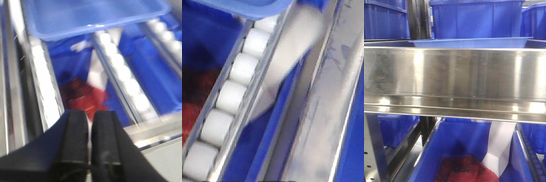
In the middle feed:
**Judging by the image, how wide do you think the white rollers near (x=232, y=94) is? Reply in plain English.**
To grasp the white rollers near (x=232, y=94), the gripper must open about 2.2 centimeters.

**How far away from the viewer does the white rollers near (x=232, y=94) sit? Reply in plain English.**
The distance from the camera to the white rollers near (x=232, y=94) is 34.0 centimeters.

